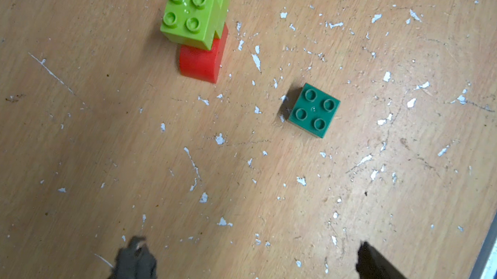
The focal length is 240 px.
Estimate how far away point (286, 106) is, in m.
0.22
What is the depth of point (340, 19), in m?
0.22
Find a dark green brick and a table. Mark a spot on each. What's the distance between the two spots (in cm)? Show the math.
Dark green brick: at (313, 110), depth ≈ 19.6 cm
Table: at (44, 125), depth ≈ 22.6 cm
Gap in the image plane ≈ 24.2 cm
Depth gap = 22.6 - 19.6 = 3.0 cm
Straight-line distance = sqrt(gap in the image plane^2 + depth gap^2) = sqrt(24.2^2 + 3.0^2) = 24.4 cm
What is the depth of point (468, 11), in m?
0.21
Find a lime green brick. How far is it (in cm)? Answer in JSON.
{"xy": [191, 12], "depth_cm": 16.4}
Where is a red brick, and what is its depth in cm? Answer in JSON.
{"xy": [200, 61], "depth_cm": 20.2}
